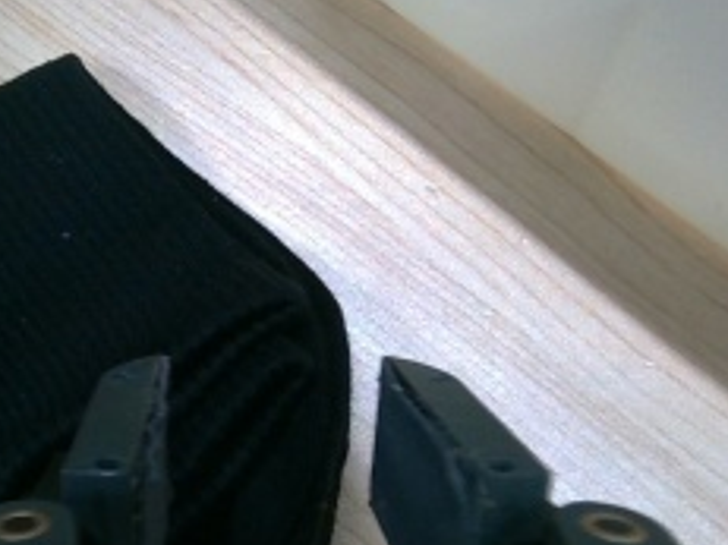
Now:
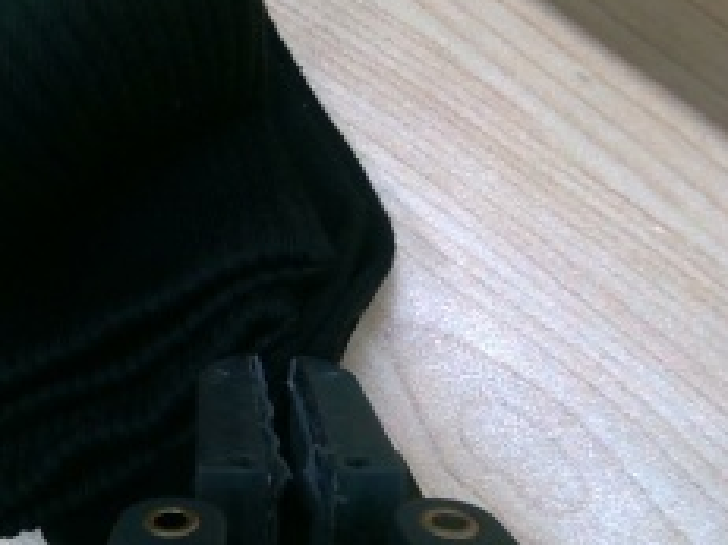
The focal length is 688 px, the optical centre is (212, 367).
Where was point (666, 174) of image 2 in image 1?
[494, 269]
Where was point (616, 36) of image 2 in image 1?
[454, 157]
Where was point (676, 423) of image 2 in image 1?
hidden
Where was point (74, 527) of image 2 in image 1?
out of view
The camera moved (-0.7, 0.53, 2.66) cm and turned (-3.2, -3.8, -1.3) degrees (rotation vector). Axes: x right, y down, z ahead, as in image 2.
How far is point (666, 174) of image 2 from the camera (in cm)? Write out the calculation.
Same point in image 1: (494, 269)
Lens distortion: small
With the camera's turn undone = (494, 269) rotated by (3.2, 3.8, 1.3) degrees = (555, 233)
Parallax in x = 555 - 666 = -111 px
Pixels from centre = 555 - 212 = 343 px
Depth = (focal length * move right - pixels from centre * move ahead) / parallax = (688 * (-0.7) - 343 * 2.66) / (-111) = (-481.6 - 912.38) / (-111) = -1393.98 / (-111) = 12.6 cm
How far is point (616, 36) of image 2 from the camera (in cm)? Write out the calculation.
Same point in image 1: (454, 157)
Lens distortion: small
With the camera's turn undone = (454, 157) rotated by (3.2, 3.8, 1.3) degrees = (517, 114)
Parallax in x = 517 - 616 = -99 px
Pixels from centre = 517 - 212 = 305 px
Depth = (focal length * move right - pixels from centre * move ahead) / parallax = (688 * (-0.7) - 305 * 2.66) / (-99) = (-481.6 - 811.3) / (-99) = -1292.9 / (-99) = 13.1 cm
